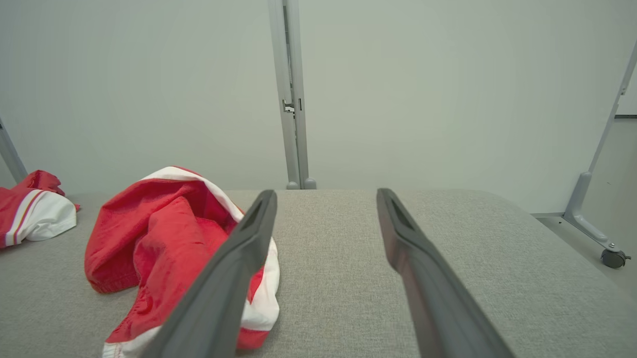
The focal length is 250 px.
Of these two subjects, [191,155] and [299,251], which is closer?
[299,251]

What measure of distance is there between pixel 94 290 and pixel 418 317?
13.86 inches

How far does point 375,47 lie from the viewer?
658 millimetres

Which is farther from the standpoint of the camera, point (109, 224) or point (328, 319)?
point (109, 224)

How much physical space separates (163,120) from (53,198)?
0.40 metres

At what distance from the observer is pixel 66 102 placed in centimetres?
72.0

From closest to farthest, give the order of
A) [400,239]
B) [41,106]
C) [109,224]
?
1. [400,239]
2. [109,224]
3. [41,106]

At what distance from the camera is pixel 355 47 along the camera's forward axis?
0.66 metres

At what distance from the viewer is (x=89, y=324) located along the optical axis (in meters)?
0.23

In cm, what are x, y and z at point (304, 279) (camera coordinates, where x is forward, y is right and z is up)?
(27.5, -1.5, -11.0)

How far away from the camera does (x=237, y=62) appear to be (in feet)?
2.20

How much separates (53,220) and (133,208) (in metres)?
0.23

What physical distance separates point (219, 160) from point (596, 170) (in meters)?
1.21

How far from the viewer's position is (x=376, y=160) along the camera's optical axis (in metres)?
0.79

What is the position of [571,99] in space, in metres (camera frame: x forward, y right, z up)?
(0.697, 0.734, 0.230)

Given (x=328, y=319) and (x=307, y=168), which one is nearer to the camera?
(x=328, y=319)

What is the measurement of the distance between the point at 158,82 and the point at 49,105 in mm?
378

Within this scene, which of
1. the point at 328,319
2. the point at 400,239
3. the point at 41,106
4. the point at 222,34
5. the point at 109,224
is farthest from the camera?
the point at 41,106

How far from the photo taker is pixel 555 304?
0.778 ft

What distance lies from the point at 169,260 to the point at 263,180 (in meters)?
0.62

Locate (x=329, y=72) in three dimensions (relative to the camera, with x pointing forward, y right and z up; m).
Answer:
(0.688, 0.032, 0.292)

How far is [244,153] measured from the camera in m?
0.78

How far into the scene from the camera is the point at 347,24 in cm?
63.8
